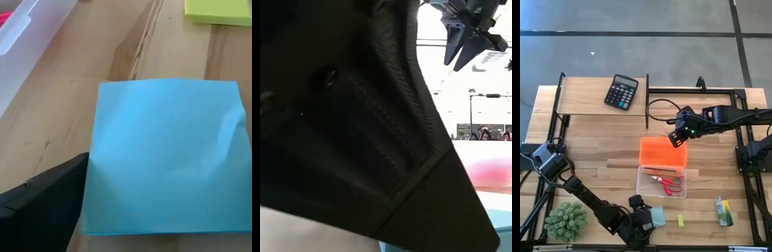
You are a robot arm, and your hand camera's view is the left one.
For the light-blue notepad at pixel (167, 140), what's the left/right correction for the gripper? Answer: 0.5 centimeters left
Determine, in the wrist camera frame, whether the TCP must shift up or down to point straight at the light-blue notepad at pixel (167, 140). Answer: up
